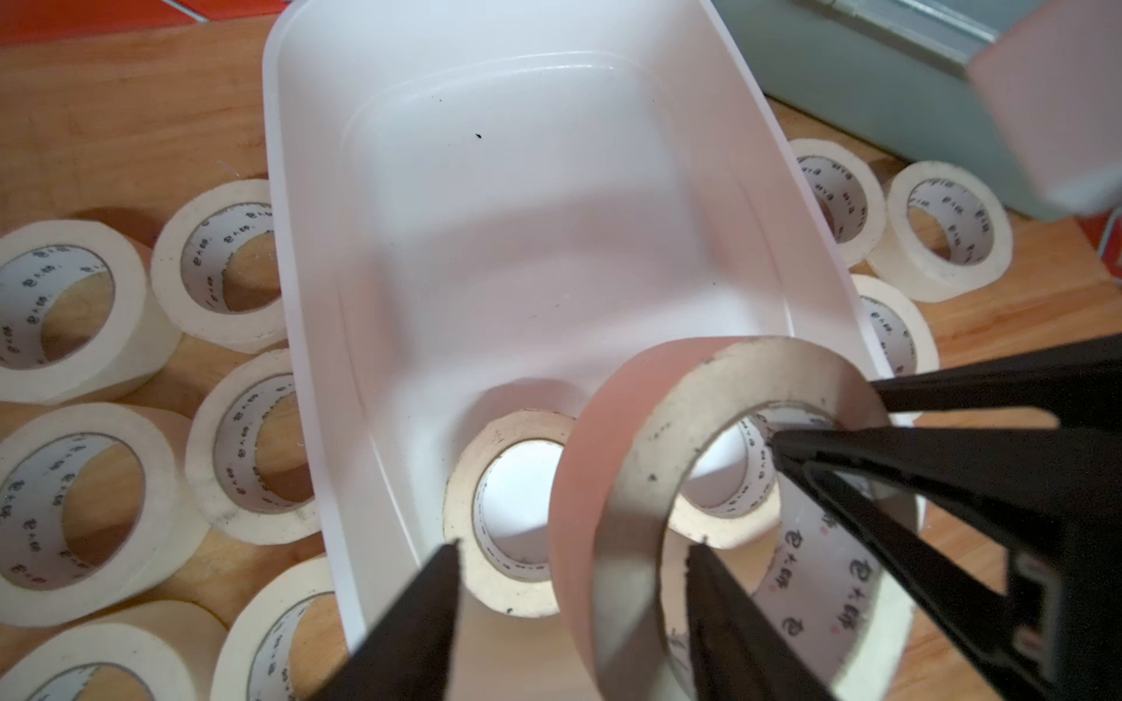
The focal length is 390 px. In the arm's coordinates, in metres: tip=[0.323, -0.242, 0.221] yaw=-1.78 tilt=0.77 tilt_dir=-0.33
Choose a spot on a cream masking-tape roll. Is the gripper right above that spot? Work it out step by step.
Cream masking-tape roll: pixel (161, 638)
Going straight down, the gripper lands at: (563, 555)
Gap right in the image ≈ -0.205 m
Gap up in the image ≈ -0.064 m
Image right, in the arm's axes = (cos(yaw), sin(yaw)) = (cos(-1.78), sin(-1.78)) = (-0.208, -0.978)
Image up, in the arm's axes = (-sin(yaw), cos(yaw)) = (0.978, -0.208)
Move = gap right × image right + gap up × image up = -0.205 × (-0.208, -0.978) + (-0.064) × (0.978, -0.208) = (-0.020, 0.214) m
Target = tip + move = (0.323, -0.242) + (-0.020, 0.214) = (0.303, -0.028) m
Distance to move = √((-0.020)² + 0.214²) = 0.215 m
Lined up (within 0.02 m)? 0.215 ≥ 0.02, so no
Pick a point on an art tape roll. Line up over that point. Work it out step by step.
Art tape roll: pixel (228, 215)
Going straight down, the gripper lands at: (563, 555)
Gap right in the image ≈ -0.229 m
Gap up in the image ≈ 0.187 m
Image right, in the arm's axes = (cos(yaw), sin(yaw)) = (cos(-1.78), sin(-1.78)) = (-0.208, -0.978)
Image up, in the arm's axes = (-sin(yaw), cos(yaw)) = (0.978, -0.208)
Move = gap right × image right + gap up × image up = -0.229 × (-0.208, -0.978) + 0.187 × (0.978, -0.208) = (0.231, 0.185) m
Target = tip + move = (0.323, -0.242) + (0.231, 0.185) = (0.554, -0.057) m
Distance to move = √(0.231² + 0.185²) = 0.296 m
Lined up to begin with (within 0.02 m)? 0.296 ≥ 0.02, so no
